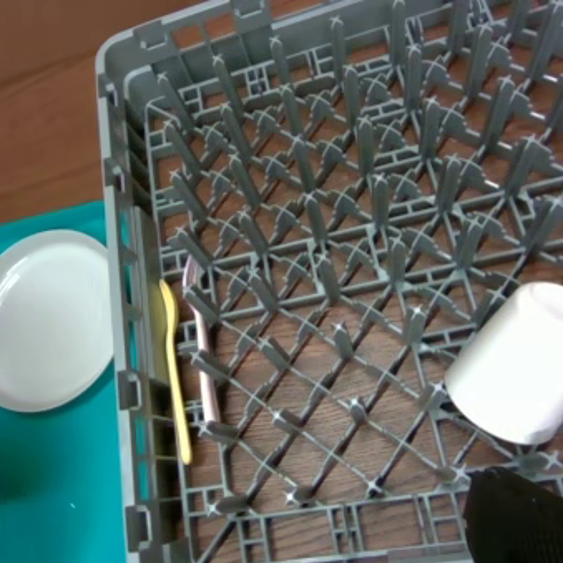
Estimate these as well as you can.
1. Where would you grab the white cup, its right or left side, to pull it out toward the nearest side edge of the image?
right
2. Was the camera aimed too far right to have the white cup centred?
no
